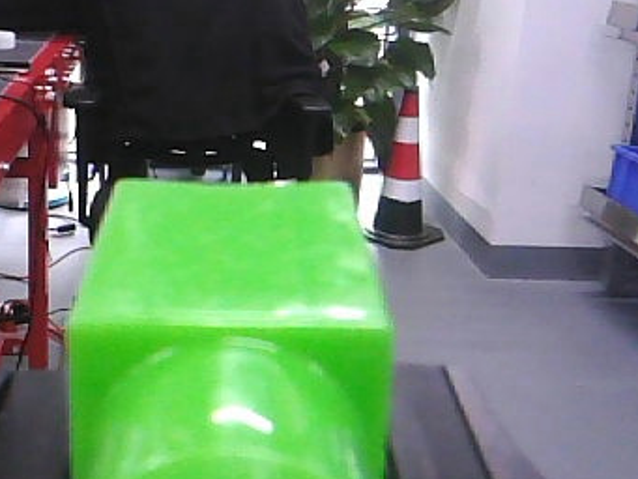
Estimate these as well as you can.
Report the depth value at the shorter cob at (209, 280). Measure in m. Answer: I can't tell, because I don't see any shorter cob.
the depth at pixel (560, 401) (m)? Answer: 2.32 metres
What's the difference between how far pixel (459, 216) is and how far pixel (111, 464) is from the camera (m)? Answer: 3.10 metres
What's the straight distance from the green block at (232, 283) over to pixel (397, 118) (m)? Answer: 3.08 metres
